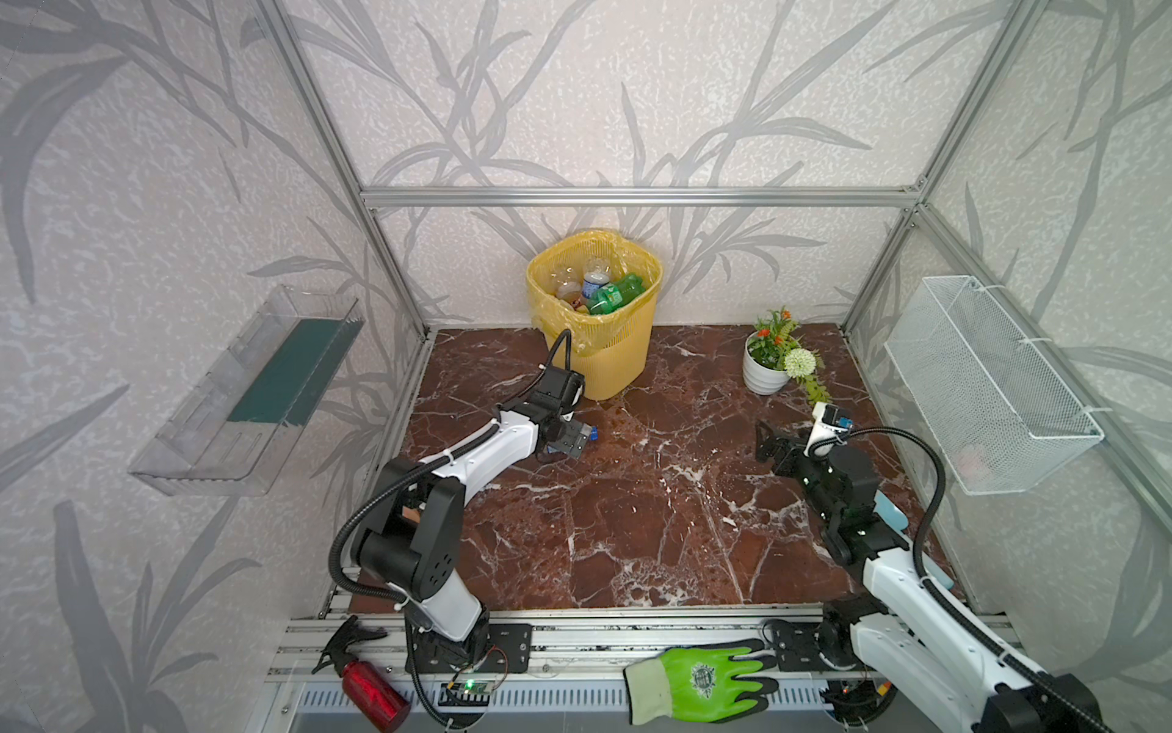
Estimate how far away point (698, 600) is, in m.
0.80
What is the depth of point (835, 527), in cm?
63.0
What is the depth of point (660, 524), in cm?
89.1
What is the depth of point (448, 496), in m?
0.46
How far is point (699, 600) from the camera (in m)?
0.80
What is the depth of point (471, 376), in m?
1.13
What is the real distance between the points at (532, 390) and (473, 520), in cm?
34.5
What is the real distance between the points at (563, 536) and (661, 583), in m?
0.20
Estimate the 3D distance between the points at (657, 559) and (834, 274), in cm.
83.0
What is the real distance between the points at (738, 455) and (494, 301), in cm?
73.6
